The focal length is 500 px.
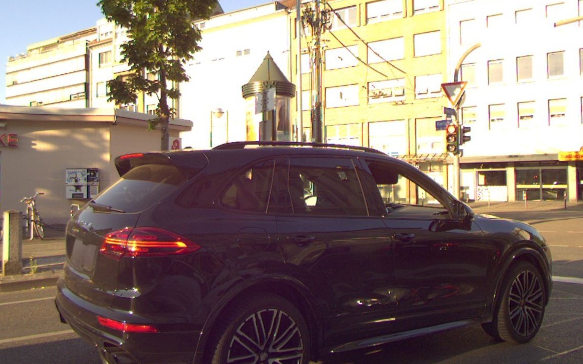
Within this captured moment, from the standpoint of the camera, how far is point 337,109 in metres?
42.8

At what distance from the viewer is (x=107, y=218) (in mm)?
3002

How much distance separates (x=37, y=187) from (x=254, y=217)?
53.7ft

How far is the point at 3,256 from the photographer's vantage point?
7.85m

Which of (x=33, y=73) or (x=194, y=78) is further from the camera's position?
(x=33, y=73)

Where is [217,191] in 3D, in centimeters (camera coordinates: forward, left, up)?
(312, 47, -6)

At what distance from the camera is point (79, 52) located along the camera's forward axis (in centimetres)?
5803

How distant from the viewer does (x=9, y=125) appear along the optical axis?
16559 millimetres

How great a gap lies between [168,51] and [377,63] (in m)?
33.1

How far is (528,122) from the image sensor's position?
36.1 meters

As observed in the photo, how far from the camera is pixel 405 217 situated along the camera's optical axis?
427 centimetres

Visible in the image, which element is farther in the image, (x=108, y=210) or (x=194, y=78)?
(x=194, y=78)

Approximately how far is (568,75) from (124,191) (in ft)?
124

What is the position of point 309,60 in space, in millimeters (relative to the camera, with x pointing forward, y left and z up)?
(18238, -619, 4233)

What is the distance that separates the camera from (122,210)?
299 cm

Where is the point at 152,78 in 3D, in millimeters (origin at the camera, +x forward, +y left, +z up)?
(10006, 2849, 2037)

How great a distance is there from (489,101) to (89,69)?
4318 cm

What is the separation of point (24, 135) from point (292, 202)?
630 inches

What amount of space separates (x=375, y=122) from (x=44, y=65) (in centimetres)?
4410

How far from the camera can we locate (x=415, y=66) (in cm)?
3971

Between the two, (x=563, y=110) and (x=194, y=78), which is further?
(x=194, y=78)

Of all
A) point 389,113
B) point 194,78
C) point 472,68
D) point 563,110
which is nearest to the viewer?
point 563,110

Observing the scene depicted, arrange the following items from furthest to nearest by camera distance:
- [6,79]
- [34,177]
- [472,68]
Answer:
[6,79], [472,68], [34,177]
